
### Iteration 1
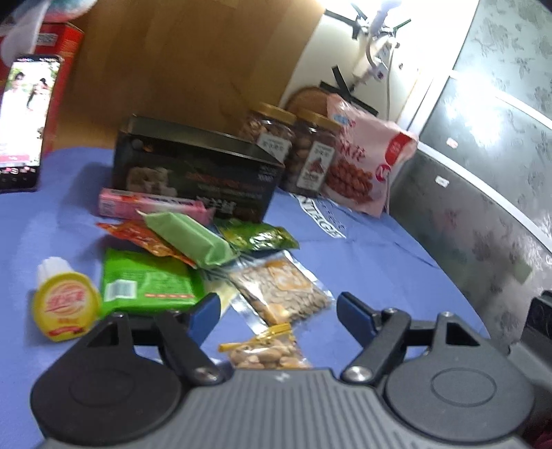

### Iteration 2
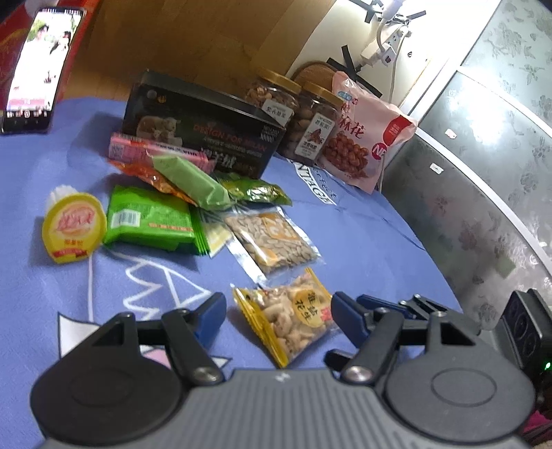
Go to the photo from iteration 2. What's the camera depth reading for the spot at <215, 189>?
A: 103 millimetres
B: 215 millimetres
B
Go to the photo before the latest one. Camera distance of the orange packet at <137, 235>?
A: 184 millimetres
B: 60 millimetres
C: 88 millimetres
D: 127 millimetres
A
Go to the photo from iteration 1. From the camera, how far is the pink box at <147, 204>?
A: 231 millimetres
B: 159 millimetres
A
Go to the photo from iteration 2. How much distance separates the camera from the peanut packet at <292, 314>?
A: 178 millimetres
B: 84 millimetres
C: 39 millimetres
A
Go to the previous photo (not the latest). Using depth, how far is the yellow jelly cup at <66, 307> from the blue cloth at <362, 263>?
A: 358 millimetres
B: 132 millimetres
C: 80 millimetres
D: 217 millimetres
A
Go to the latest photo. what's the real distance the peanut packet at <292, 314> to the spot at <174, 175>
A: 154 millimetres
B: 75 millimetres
A
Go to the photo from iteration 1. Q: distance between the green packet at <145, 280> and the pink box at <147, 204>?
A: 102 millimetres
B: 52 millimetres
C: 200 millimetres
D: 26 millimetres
A
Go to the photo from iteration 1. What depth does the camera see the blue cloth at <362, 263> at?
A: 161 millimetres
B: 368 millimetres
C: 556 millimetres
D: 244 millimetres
B
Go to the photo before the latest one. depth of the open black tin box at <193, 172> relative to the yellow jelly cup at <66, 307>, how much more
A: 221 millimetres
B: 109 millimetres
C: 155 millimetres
C
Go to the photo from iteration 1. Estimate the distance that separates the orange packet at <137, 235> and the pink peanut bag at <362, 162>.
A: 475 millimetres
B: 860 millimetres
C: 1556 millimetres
A
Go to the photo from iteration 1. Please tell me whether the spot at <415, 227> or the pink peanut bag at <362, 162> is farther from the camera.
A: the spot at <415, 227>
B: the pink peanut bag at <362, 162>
A
